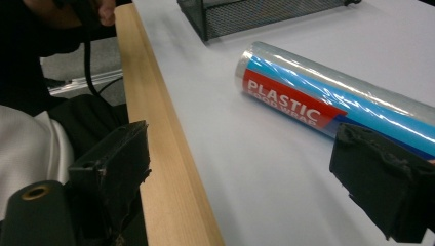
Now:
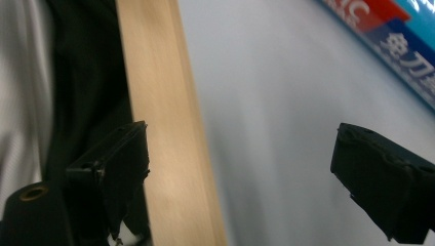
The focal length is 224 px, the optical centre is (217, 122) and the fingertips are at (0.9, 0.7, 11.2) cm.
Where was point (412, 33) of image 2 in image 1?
[353, 120]
